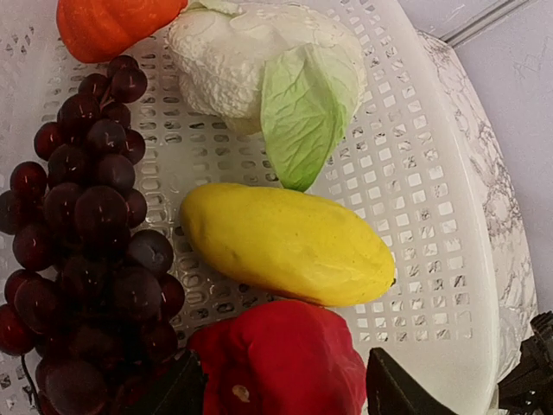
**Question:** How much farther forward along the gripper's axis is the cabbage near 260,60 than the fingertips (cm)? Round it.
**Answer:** Roughly 7 centimetres ahead of the tips.

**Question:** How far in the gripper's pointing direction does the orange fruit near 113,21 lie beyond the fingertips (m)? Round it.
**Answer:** Approx. 0.07 metres.

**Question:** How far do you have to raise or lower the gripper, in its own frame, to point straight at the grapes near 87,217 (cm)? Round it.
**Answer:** In the gripper's own frame, the vertical correction needed to align with the grapes near 87,217 is 5 centimetres up.

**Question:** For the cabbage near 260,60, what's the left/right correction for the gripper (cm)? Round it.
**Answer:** About 1 centimetre left, I think.

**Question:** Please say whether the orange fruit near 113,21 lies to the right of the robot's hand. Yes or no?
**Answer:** No

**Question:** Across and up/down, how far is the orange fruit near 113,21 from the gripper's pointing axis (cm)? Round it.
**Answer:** Shift 8 centimetres to the left and 13 centimetres up.

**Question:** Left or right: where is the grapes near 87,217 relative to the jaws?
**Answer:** My answer: left.

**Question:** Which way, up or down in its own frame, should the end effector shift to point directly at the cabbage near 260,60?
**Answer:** In the tool frame, the vertical direction toward the cabbage near 260,60 is up.

